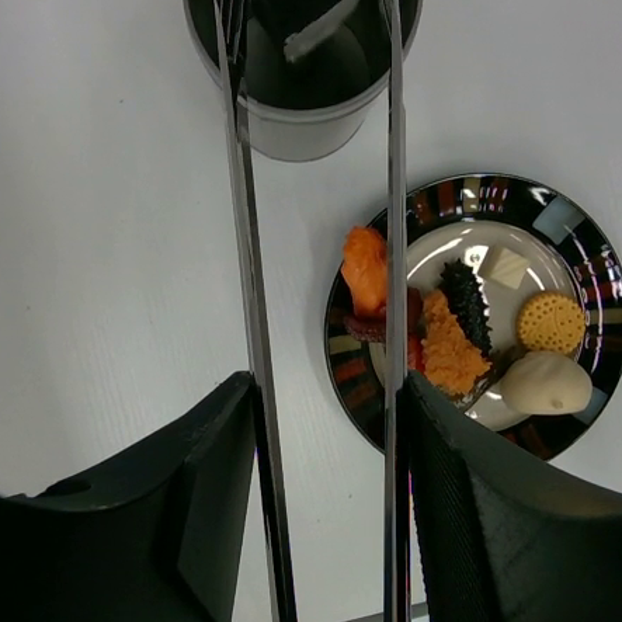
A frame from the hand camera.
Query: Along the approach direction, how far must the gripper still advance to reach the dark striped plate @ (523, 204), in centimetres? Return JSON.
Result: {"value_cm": 22.7}
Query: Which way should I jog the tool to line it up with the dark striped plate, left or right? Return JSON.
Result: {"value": "right"}
